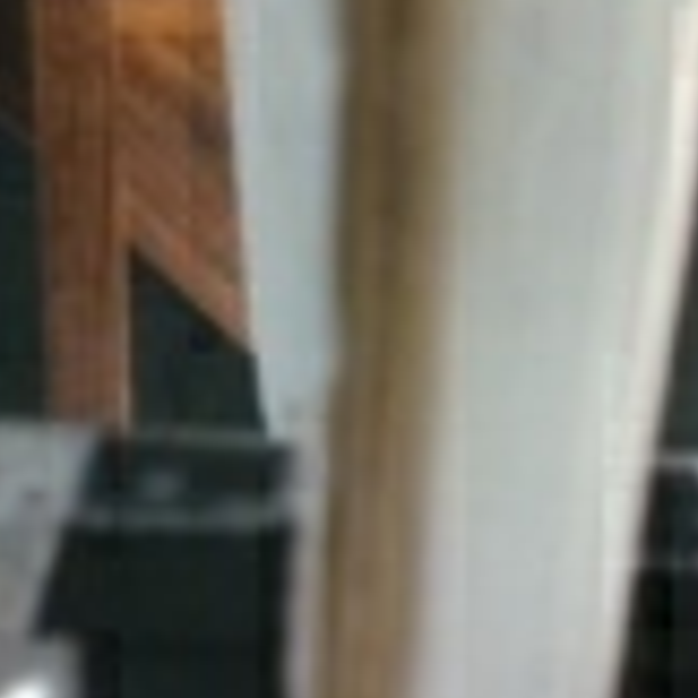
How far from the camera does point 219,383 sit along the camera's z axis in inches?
25.51

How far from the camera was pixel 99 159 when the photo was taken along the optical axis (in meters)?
0.201

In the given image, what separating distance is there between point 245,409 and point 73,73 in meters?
0.460

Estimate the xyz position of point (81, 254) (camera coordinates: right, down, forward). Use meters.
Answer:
(-0.042, -0.015, 0.203)

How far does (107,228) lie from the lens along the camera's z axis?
204 millimetres

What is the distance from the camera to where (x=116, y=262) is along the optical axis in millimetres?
205

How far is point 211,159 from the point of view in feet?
1.193

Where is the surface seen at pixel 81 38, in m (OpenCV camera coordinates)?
(-0.040, -0.047, 0.198)

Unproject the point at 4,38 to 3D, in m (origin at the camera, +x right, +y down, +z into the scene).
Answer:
(-0.086, -0.077, 0.326)

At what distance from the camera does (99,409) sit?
8.15 inches

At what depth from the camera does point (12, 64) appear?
326 mm

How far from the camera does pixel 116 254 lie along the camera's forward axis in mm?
205

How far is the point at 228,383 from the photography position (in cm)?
64.8
